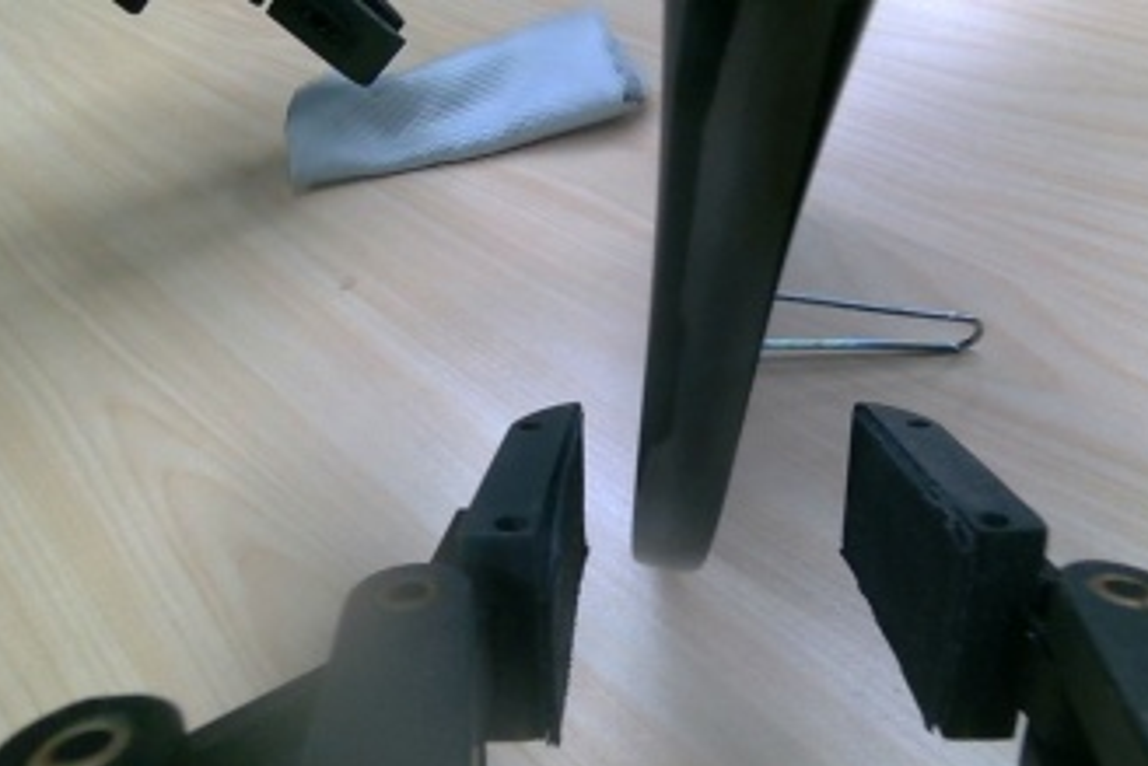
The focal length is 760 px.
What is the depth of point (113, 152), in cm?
33.4
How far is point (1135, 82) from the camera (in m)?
0.267
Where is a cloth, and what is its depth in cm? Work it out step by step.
Pixel: (544, 78)
Opposite edges: (287, 147), (625, 58)
Apparent span = √((625 - 287)² + (147 - 58)²) = 350 px
Physical span ≈ 13.3 cm
Depth = focal length × physical span / apparent span = 760 × 13.3 / 350 = 28.9 cm
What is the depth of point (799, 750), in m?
0.158
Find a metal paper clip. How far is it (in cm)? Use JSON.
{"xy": [964, 320], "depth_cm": 21.7}
